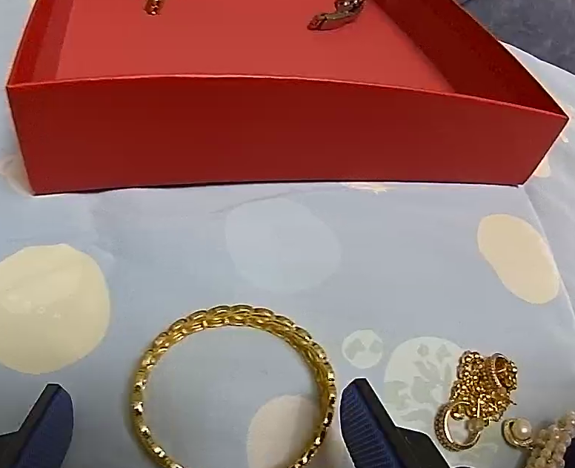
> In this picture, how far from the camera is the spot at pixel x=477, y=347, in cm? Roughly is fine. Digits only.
16
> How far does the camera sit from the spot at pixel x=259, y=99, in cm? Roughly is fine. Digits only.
15
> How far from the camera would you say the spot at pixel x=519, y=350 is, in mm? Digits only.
163
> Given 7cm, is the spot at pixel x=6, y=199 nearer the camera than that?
No.
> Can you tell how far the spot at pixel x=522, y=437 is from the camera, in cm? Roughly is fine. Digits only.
14
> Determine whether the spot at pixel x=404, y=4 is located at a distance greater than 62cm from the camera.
No.
